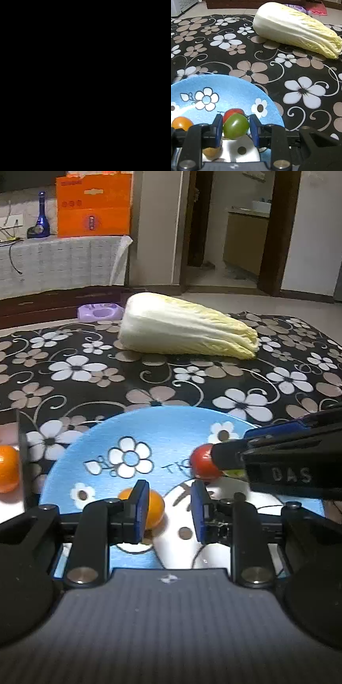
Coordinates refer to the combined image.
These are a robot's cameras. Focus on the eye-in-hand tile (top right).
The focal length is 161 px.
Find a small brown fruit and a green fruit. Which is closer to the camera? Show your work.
Small brown fruit: at (212, 151), depth ≈ 17.9 cm
Green fruit: at (235, 126), depth ≈ 13.2 cm
Compare the depths: 13.2 < 17.9
Closer: green fruit
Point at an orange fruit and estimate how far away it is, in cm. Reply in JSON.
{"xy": [181, 123], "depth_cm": 19.4}
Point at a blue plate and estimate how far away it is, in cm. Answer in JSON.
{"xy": [232, 84], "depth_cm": 23.9}
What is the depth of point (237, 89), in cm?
23.6
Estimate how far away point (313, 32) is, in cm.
28.3
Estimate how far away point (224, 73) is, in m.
0.303
